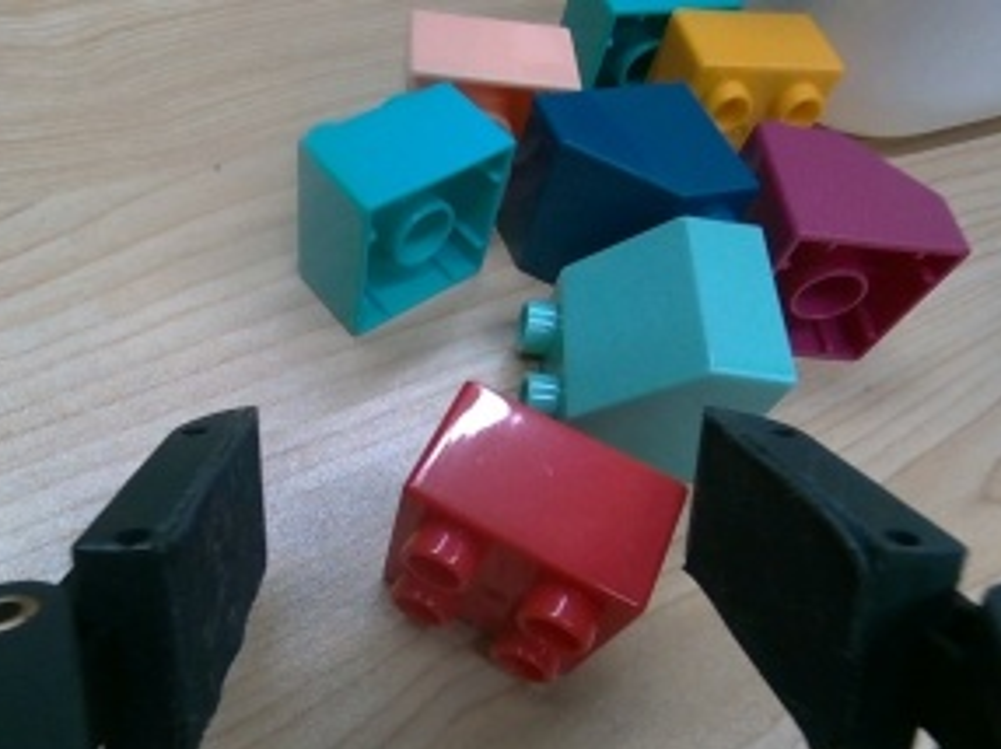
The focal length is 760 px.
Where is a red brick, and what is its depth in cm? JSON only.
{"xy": [537, 526], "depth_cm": 9.0}
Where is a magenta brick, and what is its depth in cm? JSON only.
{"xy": [855, 239], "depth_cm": 12.4}
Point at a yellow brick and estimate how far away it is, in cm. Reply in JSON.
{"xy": [750, 68], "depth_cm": 14.7}
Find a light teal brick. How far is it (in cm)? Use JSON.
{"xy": [670, 323], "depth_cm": 11.4}
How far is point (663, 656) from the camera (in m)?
0.117
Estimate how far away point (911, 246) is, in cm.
12.4
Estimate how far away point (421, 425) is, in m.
0.133
